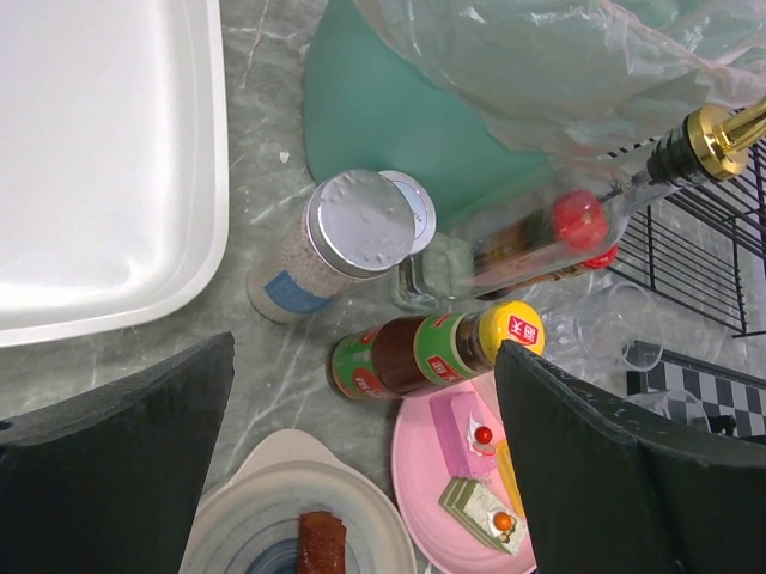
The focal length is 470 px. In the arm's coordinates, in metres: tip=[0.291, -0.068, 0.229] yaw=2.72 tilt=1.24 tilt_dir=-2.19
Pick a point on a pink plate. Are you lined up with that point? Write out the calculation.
Pink plate: at (419, 469)
Going straight down, the gripper lands at: (223, 394)
Offset right in the image ≈ 0.159 m
Offset up in the image ≈ -0.051 m
Image right, in the arm's axes = (cos(yaw), sin(yaw)) = (cos(2.72), sin(2.72)) = (-0.912, 0.409)
Image up, in the arm's axes = (-sin(yaw), cos(yaw)) = (-0.409, -0.912)
Move = offset right × image right + offset up × image up = 0.159 × (-0.912, 0.409) + (-0.051) × (-0.409, -0.912) = (-0.124, 0.112) m
Goal = tip + move = (0.291, -0.068) + (-0.124, 0.112) = (0.167, 0.044) m
Length of the move = √((-0.124)² + 0.112²) = 0.167 m
Lined up (within 0.02 m)? 0.167 ≥ 0.02, so no
